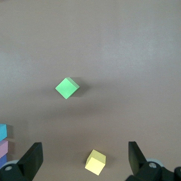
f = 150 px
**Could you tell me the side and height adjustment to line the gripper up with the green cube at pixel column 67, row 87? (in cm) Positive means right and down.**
(-9.0, -2.7)

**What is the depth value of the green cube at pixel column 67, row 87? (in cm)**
54.2

